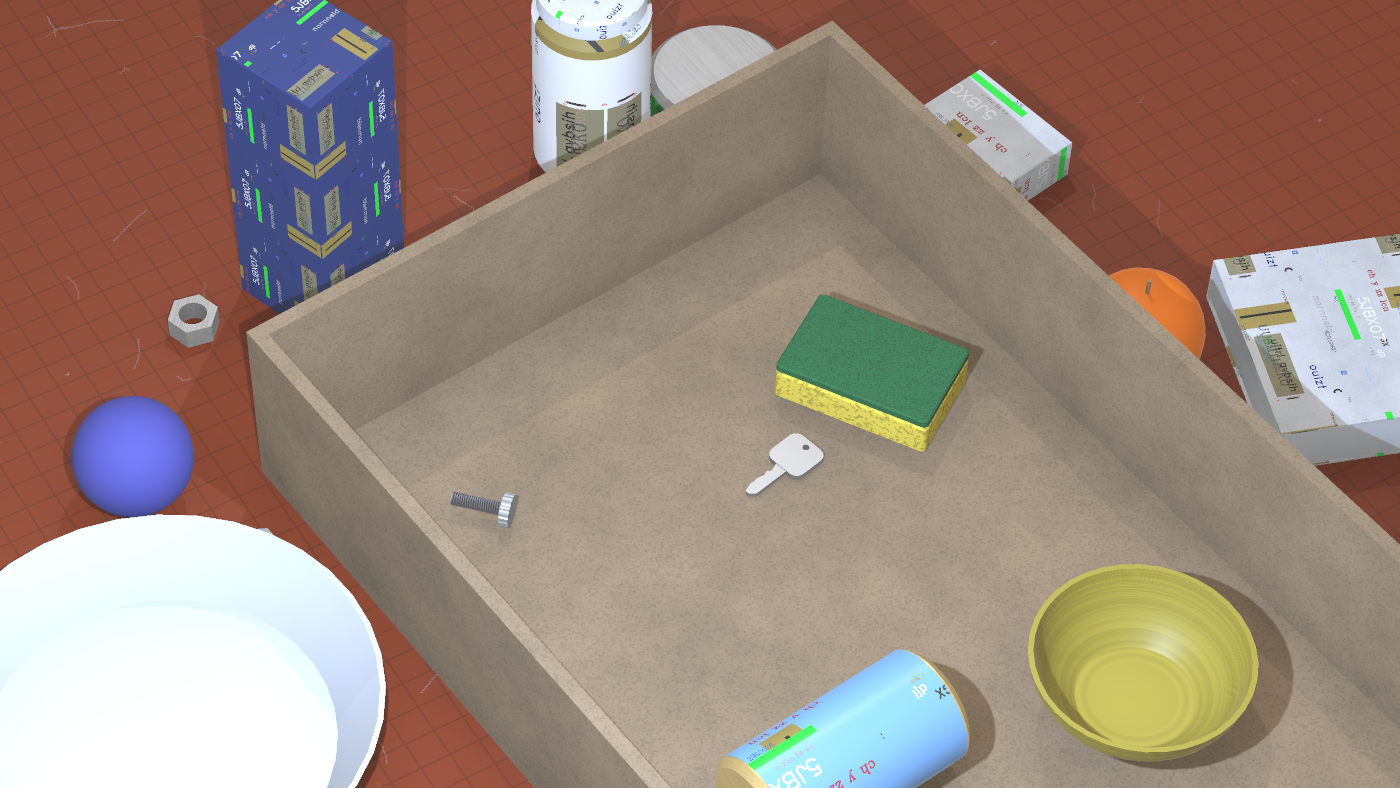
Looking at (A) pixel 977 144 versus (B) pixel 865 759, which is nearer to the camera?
(B) pixel 865 759

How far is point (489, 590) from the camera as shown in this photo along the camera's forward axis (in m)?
1.885

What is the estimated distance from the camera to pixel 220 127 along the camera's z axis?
2.249m

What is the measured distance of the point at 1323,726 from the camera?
1986 millimetres

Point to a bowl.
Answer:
(1142, 662)

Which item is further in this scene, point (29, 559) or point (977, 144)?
point (977, 144)

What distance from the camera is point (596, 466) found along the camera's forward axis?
2.086m

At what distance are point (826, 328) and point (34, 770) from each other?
51.0 cm

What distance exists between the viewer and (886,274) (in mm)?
2182

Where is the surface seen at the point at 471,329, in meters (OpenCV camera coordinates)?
(-0.129, -0.036, 2.107)

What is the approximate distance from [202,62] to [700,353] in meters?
0.382

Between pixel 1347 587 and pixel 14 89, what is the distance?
86.5 centimetres

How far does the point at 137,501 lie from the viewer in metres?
2.022

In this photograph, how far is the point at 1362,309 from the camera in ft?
6.997

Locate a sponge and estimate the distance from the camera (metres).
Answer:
(871, 372), 2.098 metres

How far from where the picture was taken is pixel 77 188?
7.267 ft

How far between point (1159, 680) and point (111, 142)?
71.5 cm

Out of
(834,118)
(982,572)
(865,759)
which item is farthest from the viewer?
(834,118)

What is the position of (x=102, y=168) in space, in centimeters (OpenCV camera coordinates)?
(-35.7, -13.5, 222.6)
